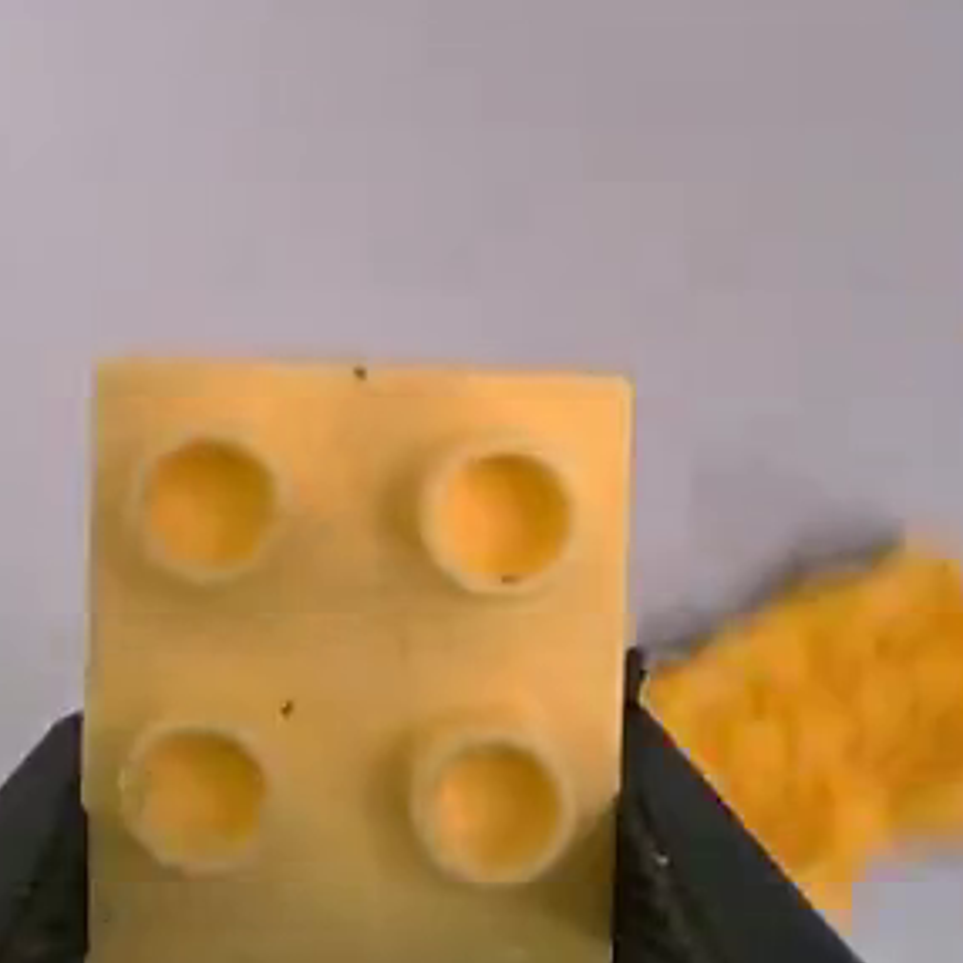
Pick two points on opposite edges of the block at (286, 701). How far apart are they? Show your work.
Physical size ≈ 3.2 cm
Edge pixels: (88, 695), (617, 713)
Size in pixels = √((617 - 88)² + (713 - 695)²) = 529 px
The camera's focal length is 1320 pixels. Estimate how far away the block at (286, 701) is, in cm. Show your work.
Depth = focal length · physical size / size in pixels = 1320 · 3.2 / 529 = 8.0 cm
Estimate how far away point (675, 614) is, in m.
0.293
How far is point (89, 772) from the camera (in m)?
0.080
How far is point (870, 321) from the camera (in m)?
0.322
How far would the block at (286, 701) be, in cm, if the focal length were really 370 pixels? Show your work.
Depth = focal length · physical size / size in pixels = 370 · 3.2 / 529 = 2.2 cm
